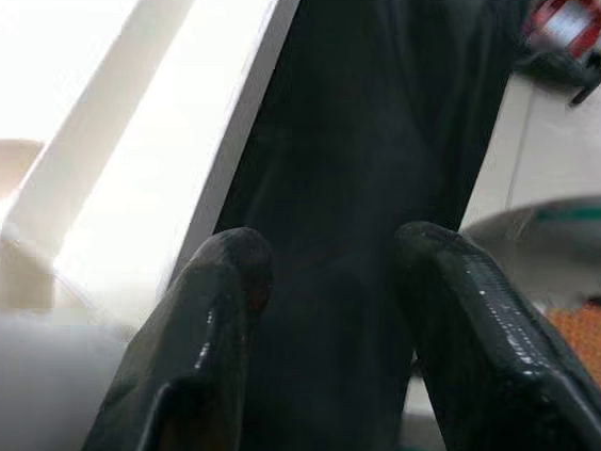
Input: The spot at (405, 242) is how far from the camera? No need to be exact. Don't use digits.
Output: nine centimetres
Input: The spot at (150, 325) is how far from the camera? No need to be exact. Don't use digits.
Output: seven centimetres
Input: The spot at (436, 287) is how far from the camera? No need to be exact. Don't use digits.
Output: seven centimetres
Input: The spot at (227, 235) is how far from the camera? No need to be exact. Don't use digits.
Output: nine centimetres
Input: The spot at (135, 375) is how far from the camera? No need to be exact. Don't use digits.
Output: six centimetres
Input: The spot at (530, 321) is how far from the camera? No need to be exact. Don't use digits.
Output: six centimetres
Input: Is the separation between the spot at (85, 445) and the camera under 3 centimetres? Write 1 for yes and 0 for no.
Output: 0
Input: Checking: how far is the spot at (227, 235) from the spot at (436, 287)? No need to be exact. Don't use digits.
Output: four centimetres
